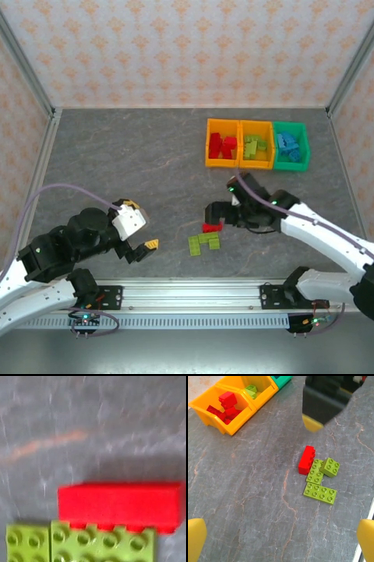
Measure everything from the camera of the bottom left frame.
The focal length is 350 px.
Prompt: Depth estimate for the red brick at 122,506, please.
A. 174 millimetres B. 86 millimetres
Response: A. 174 millimetres

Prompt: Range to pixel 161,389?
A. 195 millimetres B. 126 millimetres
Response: A. 195 millimetres

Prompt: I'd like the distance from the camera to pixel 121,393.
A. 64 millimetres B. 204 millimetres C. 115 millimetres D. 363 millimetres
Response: B. 204 millimetres

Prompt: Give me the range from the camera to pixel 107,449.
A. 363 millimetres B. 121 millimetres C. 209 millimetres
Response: C. 209 millimetres

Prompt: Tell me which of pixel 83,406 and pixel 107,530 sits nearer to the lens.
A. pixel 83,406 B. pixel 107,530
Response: B. pixel 107,530

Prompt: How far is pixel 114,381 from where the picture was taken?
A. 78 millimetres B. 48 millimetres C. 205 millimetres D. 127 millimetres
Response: C. 205 millimetres

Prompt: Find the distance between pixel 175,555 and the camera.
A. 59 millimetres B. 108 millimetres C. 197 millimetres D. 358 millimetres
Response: C. 197 millimetres

